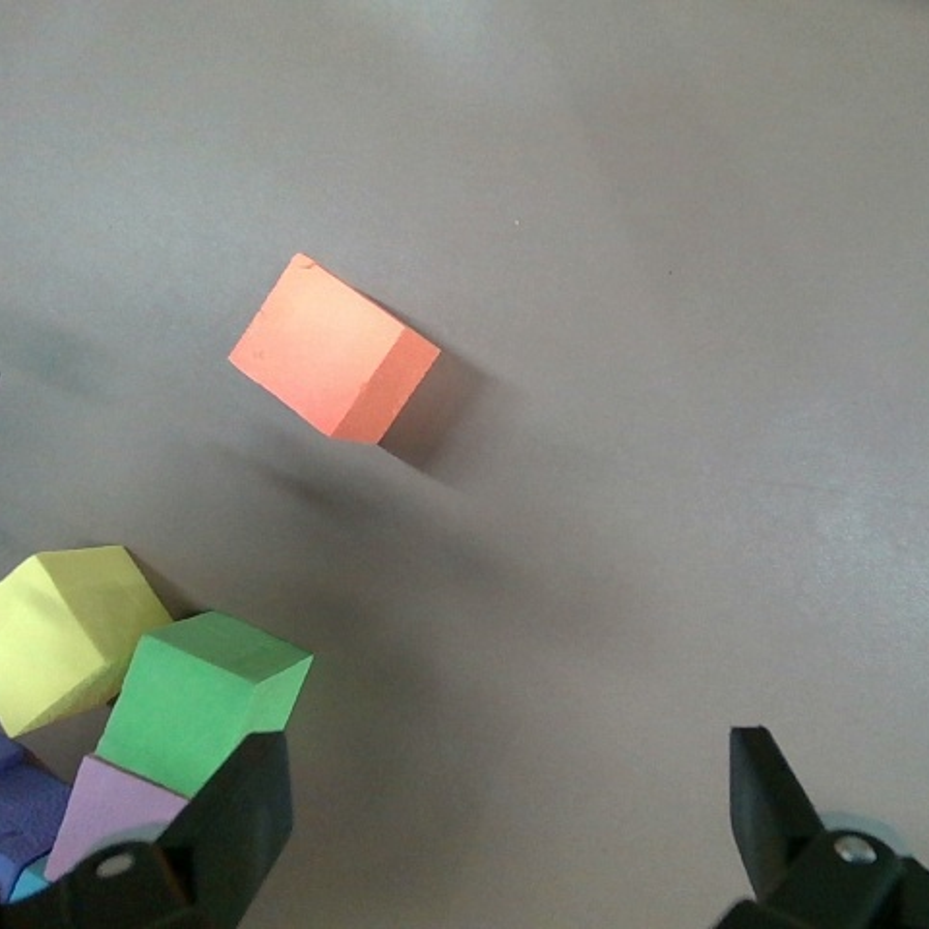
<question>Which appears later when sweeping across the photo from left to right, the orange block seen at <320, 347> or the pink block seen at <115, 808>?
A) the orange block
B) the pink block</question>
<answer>A) the orange block</answer>
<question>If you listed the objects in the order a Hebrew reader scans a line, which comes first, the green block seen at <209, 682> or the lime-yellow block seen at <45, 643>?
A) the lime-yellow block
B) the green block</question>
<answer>B) the green block</answer>
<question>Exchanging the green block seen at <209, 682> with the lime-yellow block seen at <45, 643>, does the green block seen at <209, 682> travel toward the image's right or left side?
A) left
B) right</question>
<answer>A) left</answer>
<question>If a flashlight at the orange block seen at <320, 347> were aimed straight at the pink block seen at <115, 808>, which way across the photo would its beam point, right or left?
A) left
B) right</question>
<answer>A) left</answer>
